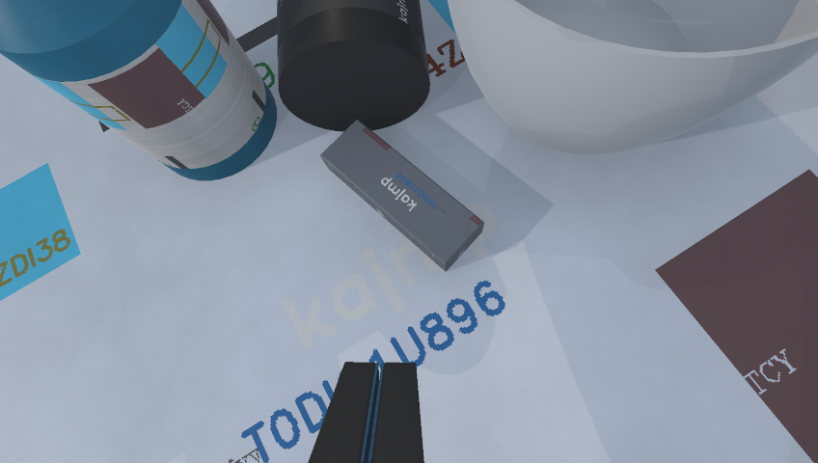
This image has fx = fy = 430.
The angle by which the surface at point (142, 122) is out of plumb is 0°.
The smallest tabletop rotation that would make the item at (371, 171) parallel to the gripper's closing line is 43°.
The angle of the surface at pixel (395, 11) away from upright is 47°.
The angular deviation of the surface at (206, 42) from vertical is 0°.
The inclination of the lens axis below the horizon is 73°.
